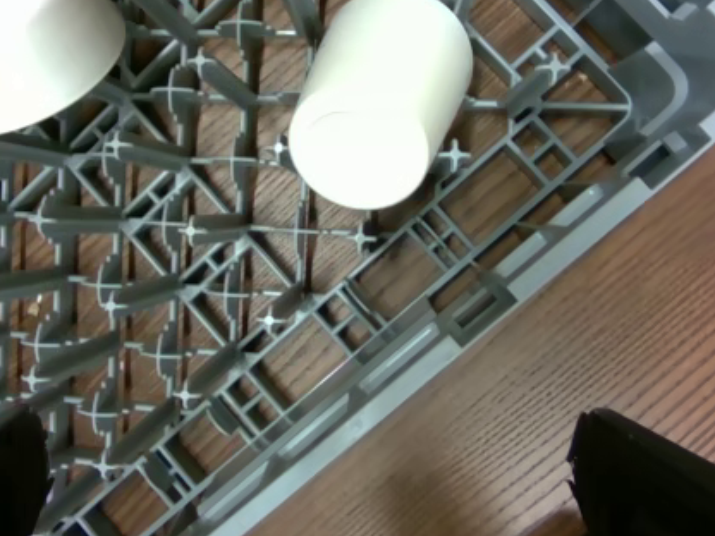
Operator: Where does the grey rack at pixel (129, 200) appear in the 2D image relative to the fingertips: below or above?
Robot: above
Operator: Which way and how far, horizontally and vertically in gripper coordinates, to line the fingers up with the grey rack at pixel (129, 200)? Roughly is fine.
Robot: left 11 centimetres; down 5 centimetres
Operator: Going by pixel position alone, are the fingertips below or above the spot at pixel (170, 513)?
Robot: above
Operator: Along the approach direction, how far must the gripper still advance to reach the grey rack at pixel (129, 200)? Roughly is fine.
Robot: 25 centimetres
